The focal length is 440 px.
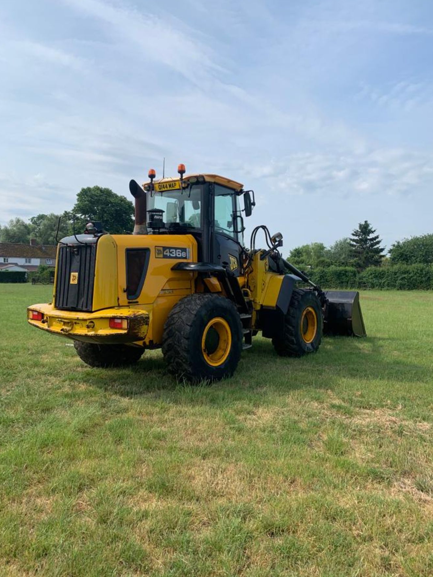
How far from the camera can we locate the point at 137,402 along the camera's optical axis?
5.03m

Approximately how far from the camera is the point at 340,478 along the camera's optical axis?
3217 mm

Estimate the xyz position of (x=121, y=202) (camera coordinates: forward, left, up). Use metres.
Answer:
(55.63, 11.94, 10.87)

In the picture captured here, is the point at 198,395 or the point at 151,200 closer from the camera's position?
the point at 198,395

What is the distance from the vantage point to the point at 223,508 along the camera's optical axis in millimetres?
2789

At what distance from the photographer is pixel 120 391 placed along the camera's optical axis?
18.1ft

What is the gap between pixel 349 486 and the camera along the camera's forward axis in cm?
310

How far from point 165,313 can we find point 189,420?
1.92 meters

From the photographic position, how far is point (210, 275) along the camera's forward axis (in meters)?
6.55

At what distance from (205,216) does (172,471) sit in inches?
165

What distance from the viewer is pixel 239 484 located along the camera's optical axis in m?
3.10

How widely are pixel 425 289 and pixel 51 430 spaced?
41.5m

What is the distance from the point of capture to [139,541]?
97.5 inches

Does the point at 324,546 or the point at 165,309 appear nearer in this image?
the point at 324,546

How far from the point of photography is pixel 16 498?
9.52ft

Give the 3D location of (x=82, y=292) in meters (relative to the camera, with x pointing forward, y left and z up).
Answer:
(5.61, 1.70, -0.05)

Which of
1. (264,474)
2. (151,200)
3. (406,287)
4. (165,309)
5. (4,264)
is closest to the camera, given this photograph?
(264,474)

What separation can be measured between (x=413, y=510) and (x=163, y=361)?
4966 millimetres

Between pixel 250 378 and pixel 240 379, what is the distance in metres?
0.18

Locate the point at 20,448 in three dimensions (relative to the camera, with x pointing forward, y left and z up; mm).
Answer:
(3572, 1580, -1289)

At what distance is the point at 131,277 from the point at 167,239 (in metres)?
0.81

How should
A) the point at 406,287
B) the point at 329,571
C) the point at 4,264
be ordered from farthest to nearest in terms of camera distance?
the point at 4,264 > the point at 406,287 > the point at 329,571

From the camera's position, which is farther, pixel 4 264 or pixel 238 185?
pixel 4 264
